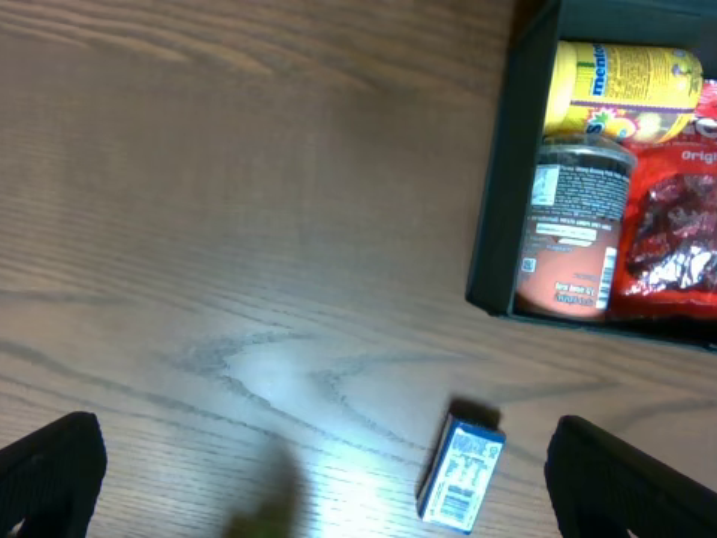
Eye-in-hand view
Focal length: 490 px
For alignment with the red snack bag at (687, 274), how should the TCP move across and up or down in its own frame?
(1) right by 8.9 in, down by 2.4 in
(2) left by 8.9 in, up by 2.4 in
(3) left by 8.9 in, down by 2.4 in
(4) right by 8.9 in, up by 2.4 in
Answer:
1
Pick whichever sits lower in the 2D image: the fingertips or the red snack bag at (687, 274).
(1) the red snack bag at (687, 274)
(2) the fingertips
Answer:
2
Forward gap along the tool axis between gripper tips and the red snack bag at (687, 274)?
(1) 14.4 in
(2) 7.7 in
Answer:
2
